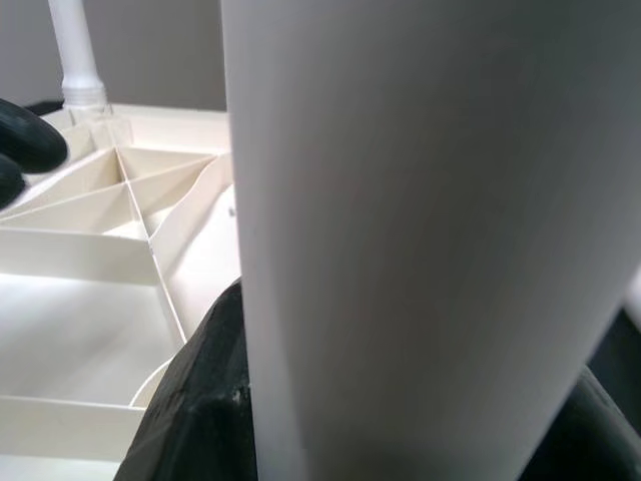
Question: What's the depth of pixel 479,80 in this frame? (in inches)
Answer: 1.6in

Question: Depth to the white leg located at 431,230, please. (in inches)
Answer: 1.9in

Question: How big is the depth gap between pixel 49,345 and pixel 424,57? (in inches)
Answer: 6.1in

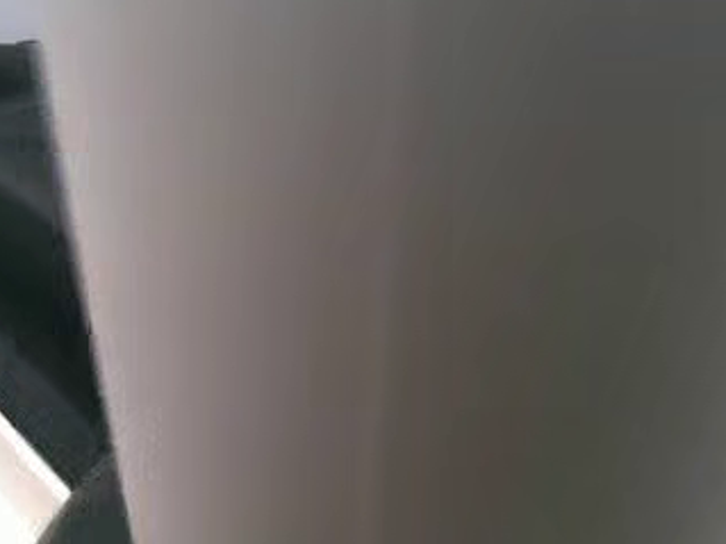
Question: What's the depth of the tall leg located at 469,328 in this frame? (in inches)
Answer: 1.9in

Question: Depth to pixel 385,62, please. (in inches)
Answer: 1.6in

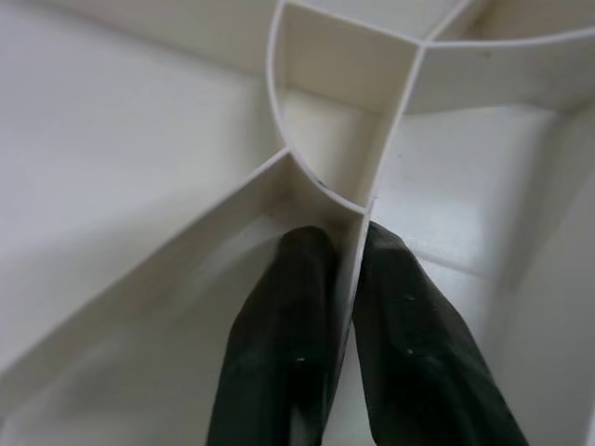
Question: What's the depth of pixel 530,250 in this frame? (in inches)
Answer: 4.1in

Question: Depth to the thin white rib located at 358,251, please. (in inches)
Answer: 2.9in

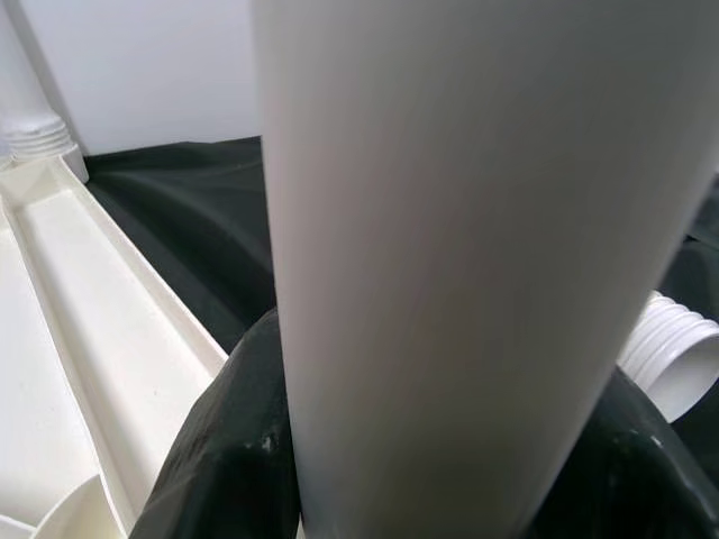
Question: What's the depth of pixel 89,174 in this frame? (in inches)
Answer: 15.5in

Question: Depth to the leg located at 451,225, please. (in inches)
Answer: 1.9in

